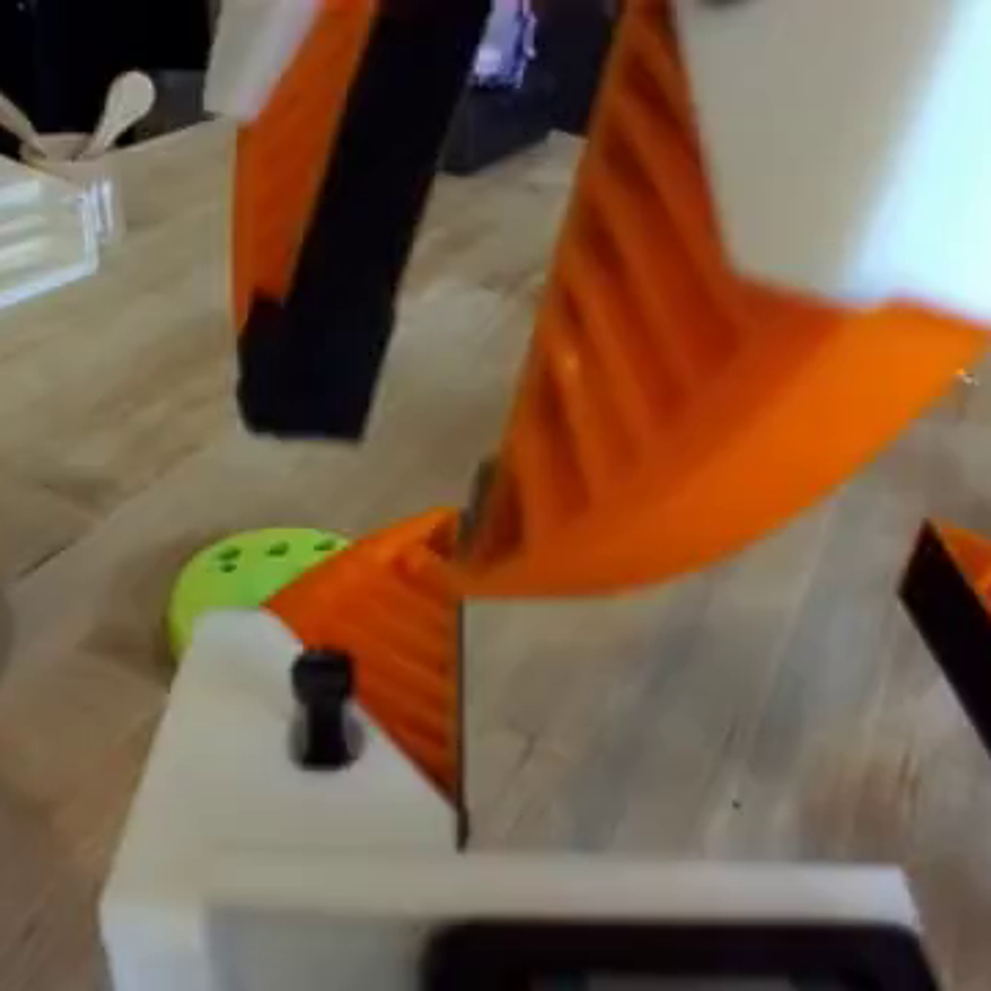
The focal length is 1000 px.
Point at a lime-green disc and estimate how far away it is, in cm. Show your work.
Location: (232, 576)
Endpoints: (165, 618), (313, 529)
Apparent size = sqrt((313 - 165)^2 + (618 - 529)^2) = 173 px
Actual size: about 7.2 cm
Distance = focal length * actual size / apparent size = 1000 * 7.2 / 173 = 41.6 cm
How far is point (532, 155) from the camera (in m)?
0.928
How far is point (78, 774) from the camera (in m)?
0.333
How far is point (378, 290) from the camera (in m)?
0.161
